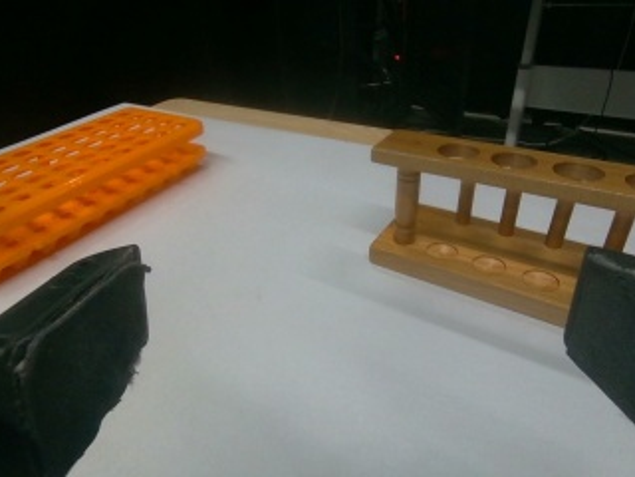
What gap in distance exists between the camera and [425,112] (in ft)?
7.27

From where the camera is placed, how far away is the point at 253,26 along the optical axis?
4.875 ft

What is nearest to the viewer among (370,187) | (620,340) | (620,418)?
(620,340)

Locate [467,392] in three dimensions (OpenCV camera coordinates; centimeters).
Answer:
(7.4, 7.6, 21.3)

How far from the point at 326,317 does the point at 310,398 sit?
0.185ft

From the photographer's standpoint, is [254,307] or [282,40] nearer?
[254,307]

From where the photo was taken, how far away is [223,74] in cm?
161.3

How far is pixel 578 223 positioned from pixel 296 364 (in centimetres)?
23.8

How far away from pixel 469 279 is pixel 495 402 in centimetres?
7.7

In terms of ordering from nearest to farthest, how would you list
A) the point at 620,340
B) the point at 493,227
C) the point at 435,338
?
the point at 620,340 < the point at 435,338 < the point at 493,227

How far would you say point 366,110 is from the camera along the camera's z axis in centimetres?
182.8

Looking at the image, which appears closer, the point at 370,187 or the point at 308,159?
the point at 370,187

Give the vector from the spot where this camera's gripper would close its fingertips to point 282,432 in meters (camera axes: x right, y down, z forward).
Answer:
(-0.023, 0.085, 0.089)

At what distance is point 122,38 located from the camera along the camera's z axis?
1.33 meters

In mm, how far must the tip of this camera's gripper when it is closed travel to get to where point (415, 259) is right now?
175

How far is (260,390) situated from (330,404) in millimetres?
37

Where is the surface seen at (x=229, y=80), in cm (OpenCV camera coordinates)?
(-33.6, -60.0, 163.1)

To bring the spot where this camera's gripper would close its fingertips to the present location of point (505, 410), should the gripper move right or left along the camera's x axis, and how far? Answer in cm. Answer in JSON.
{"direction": "right", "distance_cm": 8.1}

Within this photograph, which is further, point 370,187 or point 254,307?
point 370,187

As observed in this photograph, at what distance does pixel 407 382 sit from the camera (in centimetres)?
21.9

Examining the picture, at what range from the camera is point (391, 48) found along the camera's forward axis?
2.05 meters

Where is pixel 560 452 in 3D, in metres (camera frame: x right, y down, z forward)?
(0.104, 0.092, 0.186)

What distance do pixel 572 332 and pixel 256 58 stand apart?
5.373ft

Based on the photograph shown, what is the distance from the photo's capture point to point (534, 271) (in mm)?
259

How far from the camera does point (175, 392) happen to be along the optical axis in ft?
0.74

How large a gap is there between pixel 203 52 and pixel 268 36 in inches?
10.37

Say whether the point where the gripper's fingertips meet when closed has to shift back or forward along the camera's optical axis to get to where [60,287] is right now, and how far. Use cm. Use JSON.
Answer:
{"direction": "back", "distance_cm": 4.3}
